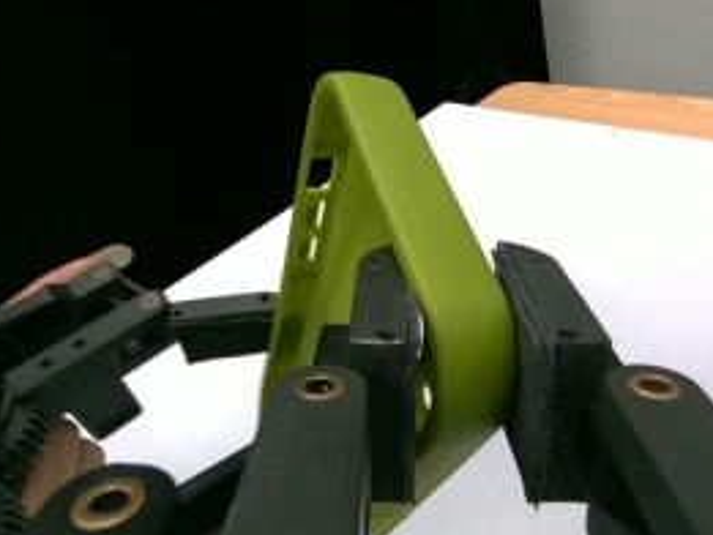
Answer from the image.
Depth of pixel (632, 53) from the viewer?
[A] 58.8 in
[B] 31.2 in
A
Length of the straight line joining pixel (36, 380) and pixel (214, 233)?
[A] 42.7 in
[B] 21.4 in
A
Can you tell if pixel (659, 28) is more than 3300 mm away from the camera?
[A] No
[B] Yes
A
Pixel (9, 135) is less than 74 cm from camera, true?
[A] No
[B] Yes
A
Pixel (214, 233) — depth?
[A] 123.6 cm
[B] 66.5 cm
A
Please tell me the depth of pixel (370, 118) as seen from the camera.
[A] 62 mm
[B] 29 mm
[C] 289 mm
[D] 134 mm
D
